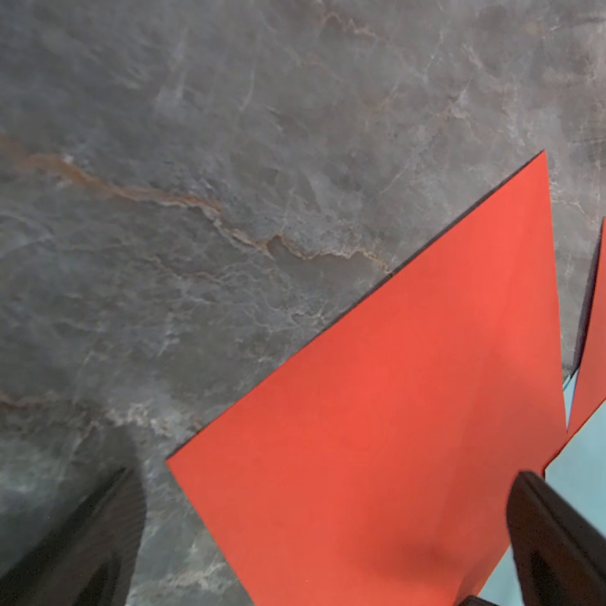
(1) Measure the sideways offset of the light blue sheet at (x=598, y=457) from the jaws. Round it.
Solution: Around 21 cm right.
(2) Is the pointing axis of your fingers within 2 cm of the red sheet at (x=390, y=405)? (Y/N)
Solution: N.
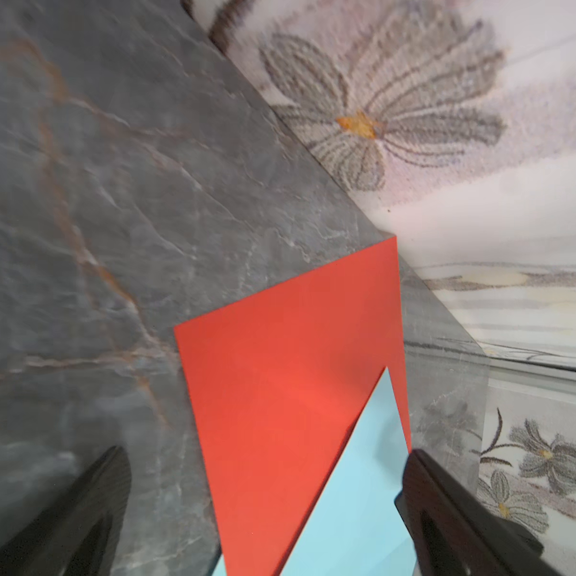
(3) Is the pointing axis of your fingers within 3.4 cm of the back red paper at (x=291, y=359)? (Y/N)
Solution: Y.
